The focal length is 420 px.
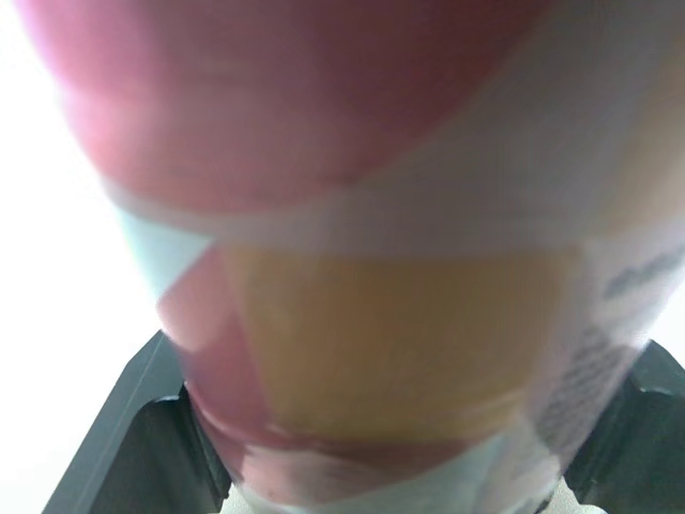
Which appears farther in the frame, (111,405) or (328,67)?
(111,405)

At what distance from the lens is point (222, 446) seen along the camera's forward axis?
0.215 ft

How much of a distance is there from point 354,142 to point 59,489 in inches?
2.23

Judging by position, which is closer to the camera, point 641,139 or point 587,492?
point 641,139

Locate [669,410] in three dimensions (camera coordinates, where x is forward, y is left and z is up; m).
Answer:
(0.057, -0.045, -0.021)

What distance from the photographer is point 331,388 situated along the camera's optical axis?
56mm

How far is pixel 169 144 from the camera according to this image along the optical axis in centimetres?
4.8

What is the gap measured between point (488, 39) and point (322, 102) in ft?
0.053

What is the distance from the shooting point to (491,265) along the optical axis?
47 mm

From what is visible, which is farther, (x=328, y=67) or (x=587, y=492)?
(x=587, y=492)

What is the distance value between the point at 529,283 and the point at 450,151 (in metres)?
0.019

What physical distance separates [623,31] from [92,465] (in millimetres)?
78

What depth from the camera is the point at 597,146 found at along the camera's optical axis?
1.71 inches

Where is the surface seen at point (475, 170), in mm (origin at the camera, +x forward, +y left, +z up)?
(43, -13, 9)

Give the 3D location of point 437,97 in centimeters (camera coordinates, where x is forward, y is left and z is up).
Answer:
(4.0, -0.9, 1.5)

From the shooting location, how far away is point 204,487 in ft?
0.226

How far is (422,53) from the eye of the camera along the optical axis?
0.125 ft

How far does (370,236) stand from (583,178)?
24mm

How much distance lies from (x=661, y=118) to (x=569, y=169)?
11 millimetres

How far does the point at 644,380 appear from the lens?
6.0cm

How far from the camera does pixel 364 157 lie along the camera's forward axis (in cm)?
4.3
